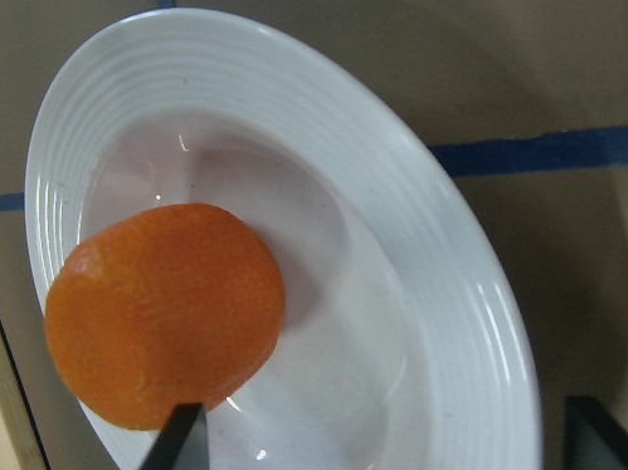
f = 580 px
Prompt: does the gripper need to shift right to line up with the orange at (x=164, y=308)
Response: No

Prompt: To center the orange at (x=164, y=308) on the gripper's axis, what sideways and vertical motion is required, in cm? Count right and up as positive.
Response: (-6.2, 2.8)

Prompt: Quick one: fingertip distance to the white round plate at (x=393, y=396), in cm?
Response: 3.5

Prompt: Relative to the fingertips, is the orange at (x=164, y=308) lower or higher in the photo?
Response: Higher

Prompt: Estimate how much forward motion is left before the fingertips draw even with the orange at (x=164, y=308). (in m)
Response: 0.009

